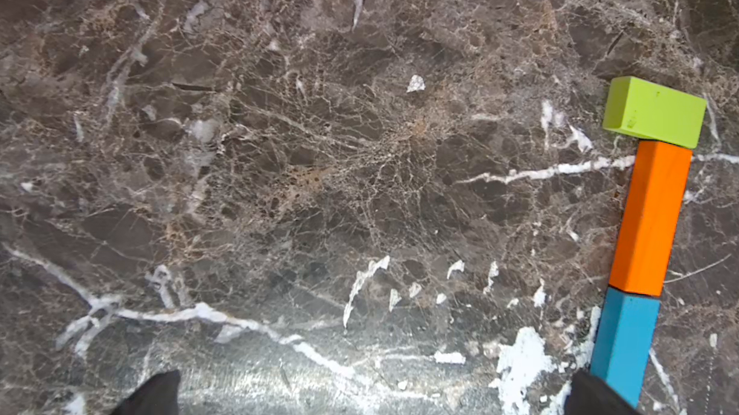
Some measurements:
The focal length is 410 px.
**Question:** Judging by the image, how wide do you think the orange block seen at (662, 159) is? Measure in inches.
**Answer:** About 1.3 in, judging by the image.

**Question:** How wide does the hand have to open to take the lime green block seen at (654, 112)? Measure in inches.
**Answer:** Around 1.2 in across.

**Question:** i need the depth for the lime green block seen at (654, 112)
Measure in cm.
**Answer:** It's about 24.6 cm away.

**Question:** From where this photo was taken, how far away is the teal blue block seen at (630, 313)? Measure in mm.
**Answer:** It's about 255 mm away.

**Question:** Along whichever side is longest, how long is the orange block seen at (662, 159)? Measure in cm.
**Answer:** Approximately 9.0 cm.

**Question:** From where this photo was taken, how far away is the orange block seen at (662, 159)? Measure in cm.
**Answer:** Its depth is about 25.0 cm.

